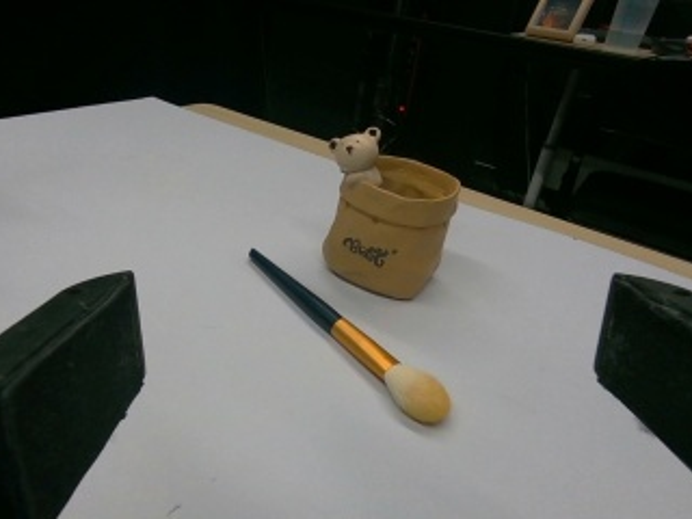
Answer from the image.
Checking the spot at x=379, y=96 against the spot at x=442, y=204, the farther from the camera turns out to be the spot at x=379, y=96.
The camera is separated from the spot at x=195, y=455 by 20.7 centimeters.
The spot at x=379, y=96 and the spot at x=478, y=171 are 55.1 centimeters apart.
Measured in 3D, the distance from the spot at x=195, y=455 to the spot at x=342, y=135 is 170.9 centimeters.
